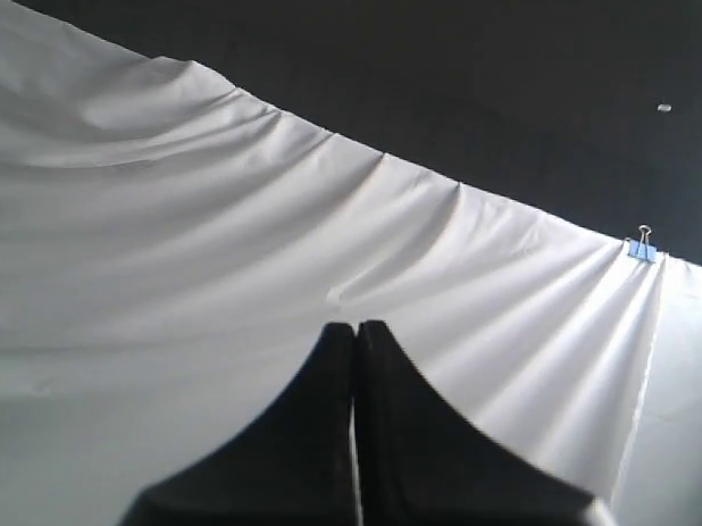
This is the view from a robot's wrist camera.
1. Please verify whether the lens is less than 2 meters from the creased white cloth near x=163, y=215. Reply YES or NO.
YES.
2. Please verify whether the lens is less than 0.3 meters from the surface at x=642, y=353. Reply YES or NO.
NO.
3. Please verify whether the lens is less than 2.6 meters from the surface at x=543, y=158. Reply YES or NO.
YES.
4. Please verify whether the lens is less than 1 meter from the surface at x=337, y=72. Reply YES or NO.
NO.
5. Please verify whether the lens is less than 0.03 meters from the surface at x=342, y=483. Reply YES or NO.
NO.
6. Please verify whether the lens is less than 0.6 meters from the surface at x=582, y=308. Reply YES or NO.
NO.
